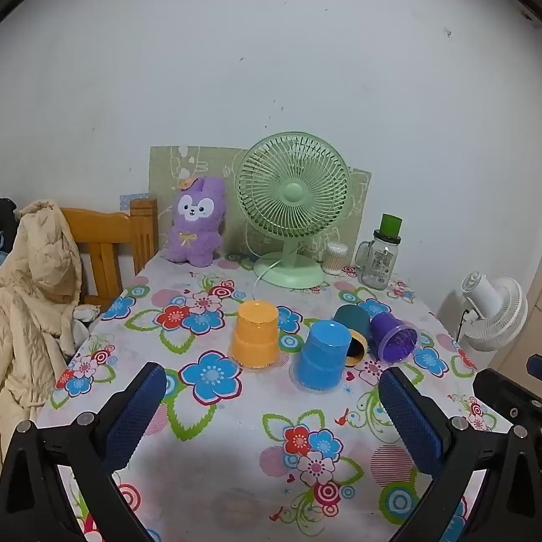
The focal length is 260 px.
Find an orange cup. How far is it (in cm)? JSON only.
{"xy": [255, 339], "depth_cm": 31.7}
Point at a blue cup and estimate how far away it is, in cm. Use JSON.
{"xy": [322, 355], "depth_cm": 28.8}
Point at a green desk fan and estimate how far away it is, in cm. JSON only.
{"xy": [292, 209], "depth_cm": 44.6}
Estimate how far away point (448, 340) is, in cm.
45.0
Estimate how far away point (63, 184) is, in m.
0.546
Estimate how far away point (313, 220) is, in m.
0.464
